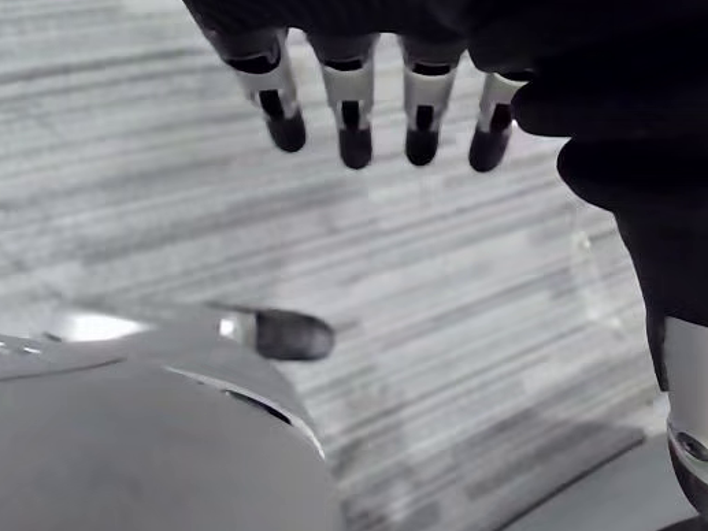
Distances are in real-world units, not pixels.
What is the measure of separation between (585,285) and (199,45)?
72.5 cm

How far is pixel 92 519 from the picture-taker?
0.101m

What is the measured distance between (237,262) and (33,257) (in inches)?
9.08

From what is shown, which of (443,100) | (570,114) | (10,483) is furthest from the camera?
(443,100)

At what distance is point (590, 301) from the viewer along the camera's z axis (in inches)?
27.28

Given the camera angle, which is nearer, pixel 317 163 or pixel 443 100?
pixel 443 100

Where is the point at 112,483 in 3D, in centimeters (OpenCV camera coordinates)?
(-6.3, 5.7, 11.2)

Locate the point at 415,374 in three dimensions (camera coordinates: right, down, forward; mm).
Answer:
(91, 160, 599)

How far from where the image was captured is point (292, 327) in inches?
22.47

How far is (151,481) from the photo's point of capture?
11.7 centimetres

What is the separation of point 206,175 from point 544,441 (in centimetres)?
64.1

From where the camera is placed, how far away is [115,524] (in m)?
0.102

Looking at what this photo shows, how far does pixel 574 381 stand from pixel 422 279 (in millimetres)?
310

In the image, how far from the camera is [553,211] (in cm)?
70.8

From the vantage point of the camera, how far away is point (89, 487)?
10.8 centimetres

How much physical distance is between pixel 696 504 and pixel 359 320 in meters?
0.496

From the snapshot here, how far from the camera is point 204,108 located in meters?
0.595

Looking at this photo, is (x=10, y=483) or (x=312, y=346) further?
(x=312, y=346)

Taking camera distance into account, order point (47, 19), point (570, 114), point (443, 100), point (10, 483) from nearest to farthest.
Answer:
point (570, 114) < point (10, 483) < point (443, 100) < point (47, 19)

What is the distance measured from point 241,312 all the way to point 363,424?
0.227 metres

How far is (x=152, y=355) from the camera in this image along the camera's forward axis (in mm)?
238

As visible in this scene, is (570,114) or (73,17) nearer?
(570,114)

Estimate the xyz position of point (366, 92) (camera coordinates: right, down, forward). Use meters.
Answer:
(0.004, -0.062, 0.147)
